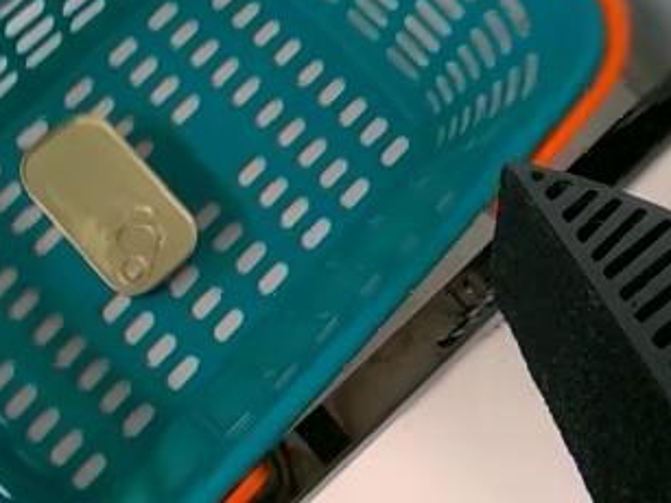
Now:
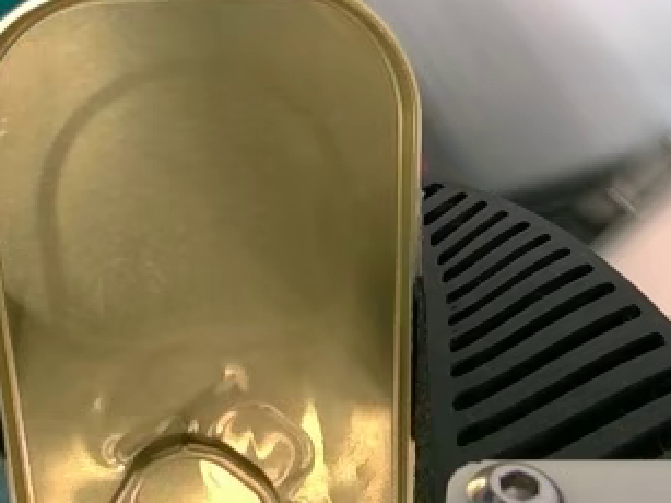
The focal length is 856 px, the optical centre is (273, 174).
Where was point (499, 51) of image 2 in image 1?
out of view
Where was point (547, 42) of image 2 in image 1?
out of view
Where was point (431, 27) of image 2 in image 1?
out of view
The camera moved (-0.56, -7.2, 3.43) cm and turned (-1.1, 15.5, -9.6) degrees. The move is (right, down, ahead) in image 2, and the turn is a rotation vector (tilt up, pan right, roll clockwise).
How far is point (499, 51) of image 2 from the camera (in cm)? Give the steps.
Match in image 1: out of view, so can't triangulate
Estimated depth ≈ 47.5 cm
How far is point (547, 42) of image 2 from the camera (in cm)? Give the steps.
Match in image 1: out of view, so can't triangulate
Estimated depth ≈ 44.7 cm
